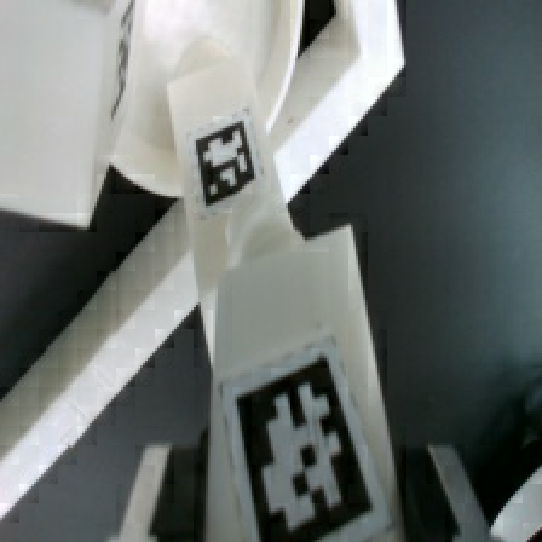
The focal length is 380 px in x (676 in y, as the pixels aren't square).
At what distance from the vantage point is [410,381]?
36.4 cm

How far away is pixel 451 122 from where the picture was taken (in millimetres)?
259

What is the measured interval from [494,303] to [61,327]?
357 millimetres

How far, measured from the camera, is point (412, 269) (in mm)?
303

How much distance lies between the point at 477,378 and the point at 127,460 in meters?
0.343

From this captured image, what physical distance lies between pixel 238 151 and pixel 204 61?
44 millimetres

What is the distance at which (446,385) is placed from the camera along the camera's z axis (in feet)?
1.271

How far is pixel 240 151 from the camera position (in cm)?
14.7

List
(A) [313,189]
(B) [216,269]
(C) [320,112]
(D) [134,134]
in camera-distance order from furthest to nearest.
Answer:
(A) [313,189] → (C) [320,112] → (D) [134,134] → (B) [216,269]

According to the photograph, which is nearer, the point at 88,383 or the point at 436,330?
the point at 88,383

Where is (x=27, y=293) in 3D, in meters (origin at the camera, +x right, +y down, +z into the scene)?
(-0.137, 0.009, 0.213)

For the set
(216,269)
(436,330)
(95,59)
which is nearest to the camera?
(95,59)

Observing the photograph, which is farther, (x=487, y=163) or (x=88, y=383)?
(x=487, y=163)

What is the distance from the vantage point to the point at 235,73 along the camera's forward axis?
6.43 inches

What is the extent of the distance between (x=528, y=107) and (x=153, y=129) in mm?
259

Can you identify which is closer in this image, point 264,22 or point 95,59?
point 95,59

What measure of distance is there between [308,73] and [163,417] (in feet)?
0.569

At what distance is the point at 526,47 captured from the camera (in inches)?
10.00

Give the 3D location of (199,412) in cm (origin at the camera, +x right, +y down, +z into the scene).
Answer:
(-5.7, 6.2, 28.9)

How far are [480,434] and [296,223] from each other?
13.03 inches

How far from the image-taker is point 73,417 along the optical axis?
21.5cm

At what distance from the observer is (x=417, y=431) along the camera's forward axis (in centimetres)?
40.5

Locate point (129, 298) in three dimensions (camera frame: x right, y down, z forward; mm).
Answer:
(-80, 10, 211)
